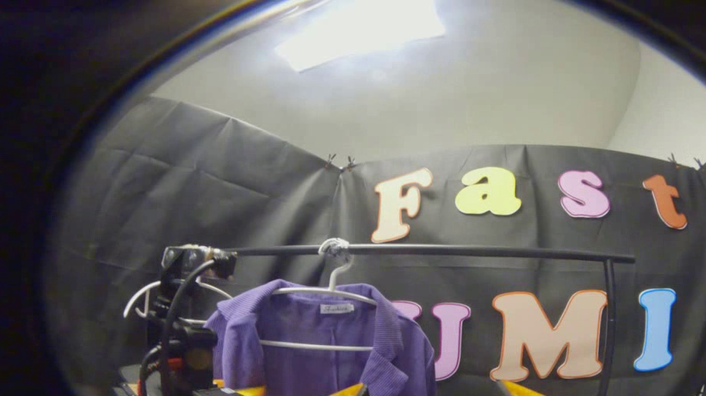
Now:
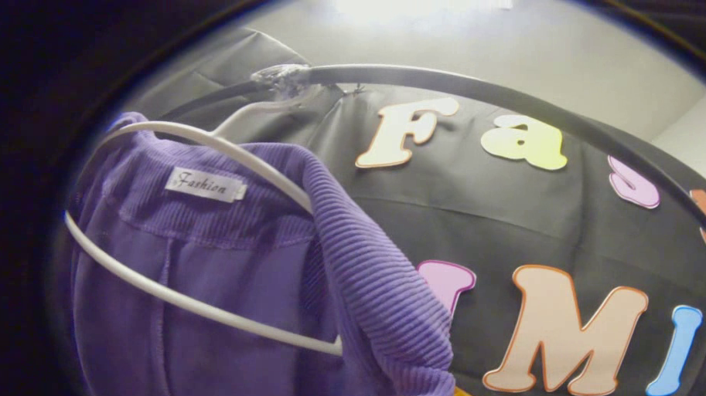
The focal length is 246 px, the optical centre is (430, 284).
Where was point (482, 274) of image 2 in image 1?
[474, 306]
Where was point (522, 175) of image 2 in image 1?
[489, 225]
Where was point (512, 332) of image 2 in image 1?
[501, 341]
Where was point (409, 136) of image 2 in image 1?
[403, 211]
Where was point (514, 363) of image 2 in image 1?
[508, 361]
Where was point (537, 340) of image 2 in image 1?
[520, 343]
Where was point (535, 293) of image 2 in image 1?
[510, 312]
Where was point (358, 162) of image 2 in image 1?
[373, 238]
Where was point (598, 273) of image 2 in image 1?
[560, 285]
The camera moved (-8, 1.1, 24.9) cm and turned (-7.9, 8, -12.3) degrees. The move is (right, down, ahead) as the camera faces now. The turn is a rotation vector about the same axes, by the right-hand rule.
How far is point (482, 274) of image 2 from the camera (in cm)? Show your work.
Match in image 1: (474, 306)
Lens distortion: small
Without the rotation = (474, 306) rotated by (7.9, -8, 12.3) degrees = (437, 277)
Shift in x = 437 - 482 = -45 px
Pixels from centre = 437 - 430 = 7 px
Depth = (focal length * move right - pixels from centre * move ahead) / shift = (246 * (-8) - 7 * 24.9) / (-45) = (-1968 - 174.3) / (-45) = -2142.3 / (-45) = 47.6 cm
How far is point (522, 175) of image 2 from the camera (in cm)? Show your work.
Match in image 1: (489, 225)
Lens distortion: too large to triangulate
Depth ≈ 51.0 cm
